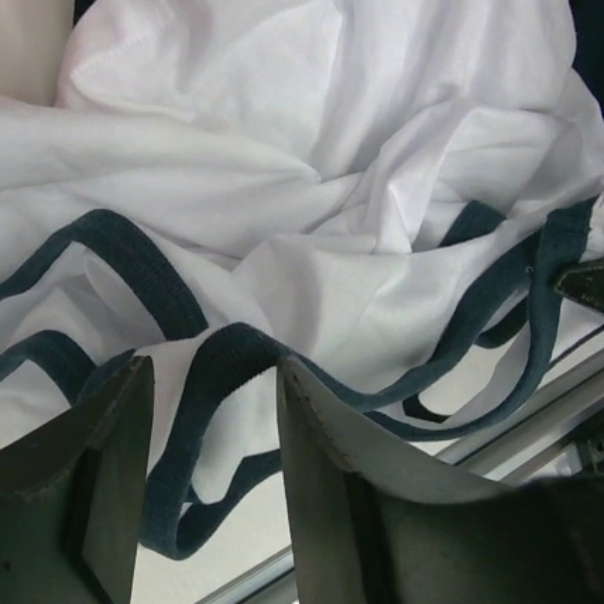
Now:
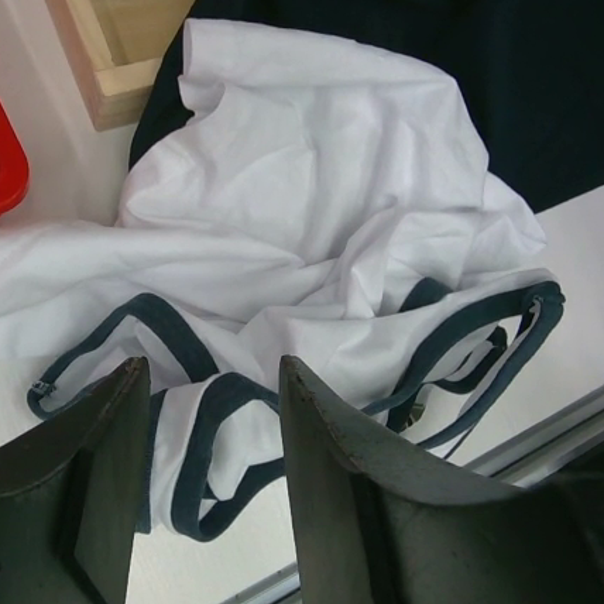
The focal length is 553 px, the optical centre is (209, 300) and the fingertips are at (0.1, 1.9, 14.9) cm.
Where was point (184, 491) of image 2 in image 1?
[157, 496]
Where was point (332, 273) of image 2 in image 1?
[355, 191]
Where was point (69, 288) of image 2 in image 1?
out of view
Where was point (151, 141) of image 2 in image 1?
out of view
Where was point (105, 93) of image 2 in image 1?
out of view
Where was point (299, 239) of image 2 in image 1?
[314, 142]
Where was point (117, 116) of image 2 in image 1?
out of view
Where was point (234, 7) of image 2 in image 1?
out of view
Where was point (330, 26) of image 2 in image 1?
out of view
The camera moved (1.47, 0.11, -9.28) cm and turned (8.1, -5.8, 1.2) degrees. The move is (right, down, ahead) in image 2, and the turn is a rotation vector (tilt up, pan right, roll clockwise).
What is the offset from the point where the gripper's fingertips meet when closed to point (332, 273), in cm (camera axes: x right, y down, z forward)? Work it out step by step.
Match in image 1: (355, 191)
Lens distortion: small
Corrected for the turn = (355, 191) rotated by (-8.1, 5.8, -1.2) degrees = (412, 265)
Shift in x = 412 - 332 = 80 px
Pixels from centre = 412 - 209 = 203 px
Depth = (focal length · move right - pixels from centre · move ahead) / shift = (553 · 1.47 - 203 · (-9.28)) / 80 = (812.91 - (-1883.84)) / 80 = 2696.75 / 80 = 33.7 cm
Right of the camera = (x - centre x) · depth / focal length = (332 - 209) · 33.7 / 553 = 7.5 cm
Down from the camera = (y - centre y) · depth / focal length = (273 - 300) · 33.7 / 553 = -1.6 cm
From the fingertips = (right, down, depth) - fingertips = (7.5, -1.6, 33.7) - (0.1, 1.9, 14.9) = (7.4, -3.5, 18.8) cm
Between the fingers? no
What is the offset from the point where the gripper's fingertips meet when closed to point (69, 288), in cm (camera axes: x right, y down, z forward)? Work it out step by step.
Match in image 1: out of view, so can't triangulate
Estimated depth ≈ 29.9 cm
Right of the camera = (x - centre x) · depth / focal length = (69 - 209) · 29.9 / 553 = -7.6 cm
Down from the camera = (y - centre y) · depth / focal length = (288 - 300) · 29.9 / 553 = -0.6 cm
From the fingertips = (right, down, depth) - fingertips = (-7.6, -0.6, 29.9) - (0.1, 1.9, 14.9) = (-7.7, -2.5, 15.0) cm
Between the fingers? no
